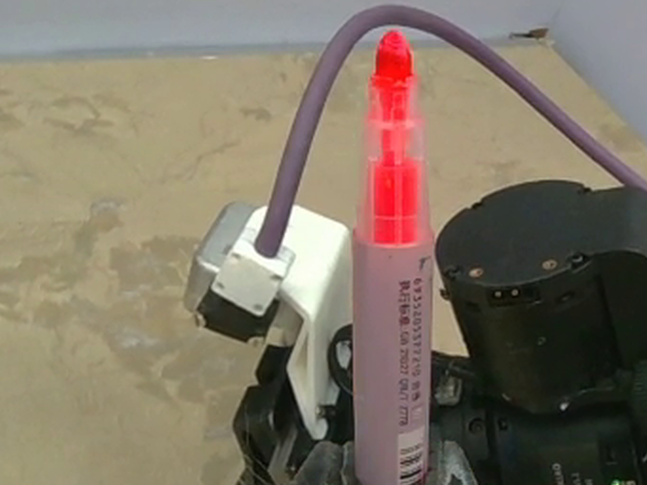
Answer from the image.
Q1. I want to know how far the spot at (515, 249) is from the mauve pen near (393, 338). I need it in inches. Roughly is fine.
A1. 5 in

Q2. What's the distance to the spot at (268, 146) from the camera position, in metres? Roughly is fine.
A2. 0.61 m

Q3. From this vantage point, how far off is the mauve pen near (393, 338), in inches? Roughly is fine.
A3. 4 in

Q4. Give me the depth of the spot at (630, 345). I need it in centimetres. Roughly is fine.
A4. 23 cm

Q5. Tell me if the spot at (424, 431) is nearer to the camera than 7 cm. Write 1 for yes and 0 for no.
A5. 0

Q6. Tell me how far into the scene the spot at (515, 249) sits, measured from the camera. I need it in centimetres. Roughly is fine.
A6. 24 cm

